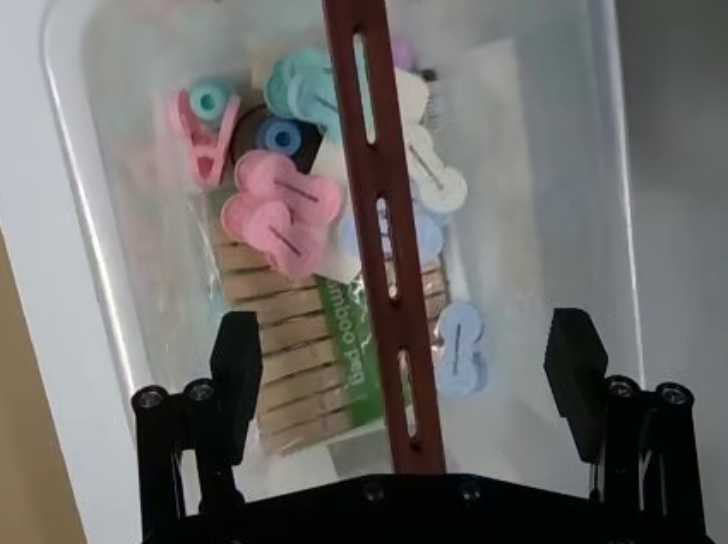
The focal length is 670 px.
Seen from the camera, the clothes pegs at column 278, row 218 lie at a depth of 12.7in.
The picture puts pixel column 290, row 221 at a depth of 12.9in.
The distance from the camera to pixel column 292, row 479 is 14.6in.
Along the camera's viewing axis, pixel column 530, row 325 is 14.3in out.
